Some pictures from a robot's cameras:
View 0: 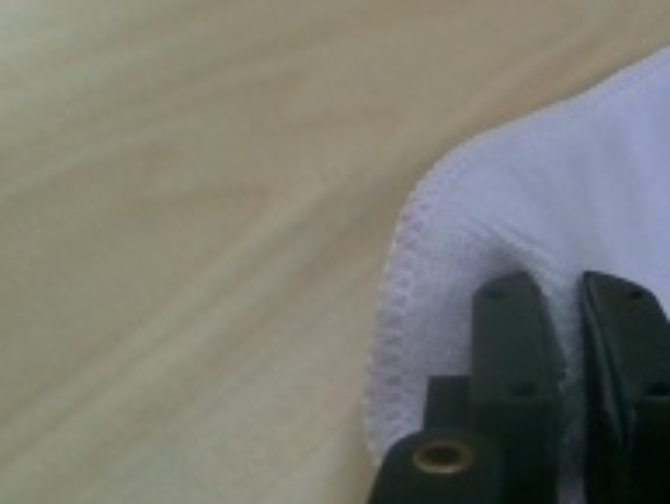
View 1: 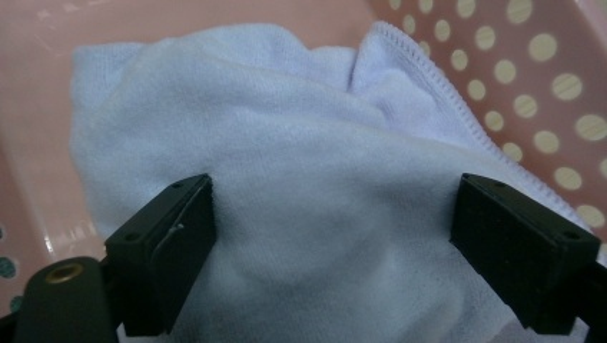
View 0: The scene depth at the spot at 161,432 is 132 millimeters.
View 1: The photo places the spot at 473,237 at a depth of 83 millimeters.
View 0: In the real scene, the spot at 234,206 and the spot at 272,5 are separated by 63 millimeters, point to point.
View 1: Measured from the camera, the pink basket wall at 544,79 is 111 millimeters away.
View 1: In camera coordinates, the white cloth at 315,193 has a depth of 84 millimeters.
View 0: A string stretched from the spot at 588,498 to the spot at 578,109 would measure 97 millimeters.
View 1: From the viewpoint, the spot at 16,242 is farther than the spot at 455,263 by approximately 34 millimeters.
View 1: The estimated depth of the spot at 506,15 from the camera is 114 millimeters.
